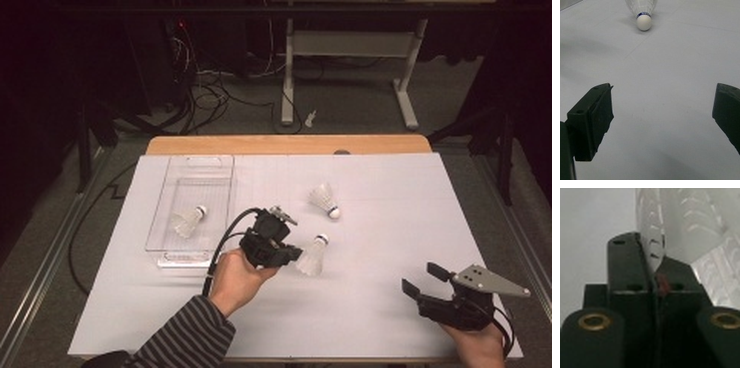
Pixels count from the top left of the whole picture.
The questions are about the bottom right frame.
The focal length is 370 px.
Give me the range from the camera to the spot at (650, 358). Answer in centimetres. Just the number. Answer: 8.9
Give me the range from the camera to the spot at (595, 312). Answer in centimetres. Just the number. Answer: 8.3
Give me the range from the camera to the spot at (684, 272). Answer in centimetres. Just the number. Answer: 9.9
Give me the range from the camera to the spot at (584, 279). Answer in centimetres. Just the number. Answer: 18.3
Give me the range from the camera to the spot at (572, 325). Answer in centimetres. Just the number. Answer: 7.7
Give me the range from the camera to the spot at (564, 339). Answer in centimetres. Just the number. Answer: 7.3
